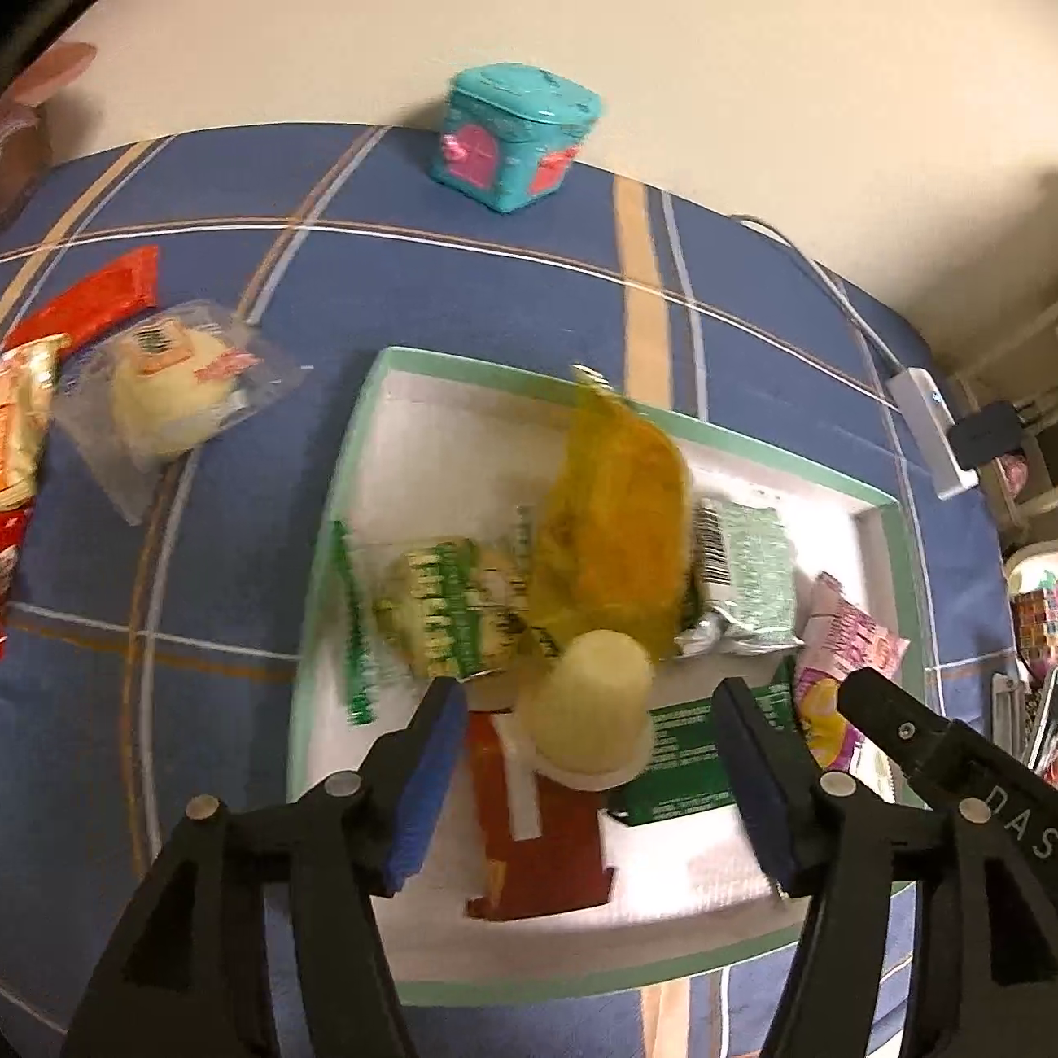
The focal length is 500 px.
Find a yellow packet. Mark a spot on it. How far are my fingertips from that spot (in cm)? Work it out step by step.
Where the fingertips would meet: pixel (584, 689), depth ≈ 13.1 cm
Yellow packet: pixel (613, 530), depth ≈ 16.6 cm
Ahead = object depth − fingertip depth = 16.6 − 13.1 = 3.5 cm
Right of the fingertips ≈ 0.9 cm
Down from the fingertips ≈ -4.4 cm
Distance = √(ahead² + right² + down²) = √(3.5² + 0.9² + (-4.4)²) = 5.7 cm
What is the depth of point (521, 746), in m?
0.146
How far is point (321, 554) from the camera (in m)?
0.140
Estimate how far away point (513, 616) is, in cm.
16.4
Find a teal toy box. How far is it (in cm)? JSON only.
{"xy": [515, 135], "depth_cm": 20.0}
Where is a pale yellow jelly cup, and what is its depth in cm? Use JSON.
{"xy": [588, 705], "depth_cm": 13.8}
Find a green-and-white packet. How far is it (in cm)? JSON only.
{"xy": [747, 570], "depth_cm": 19.8}
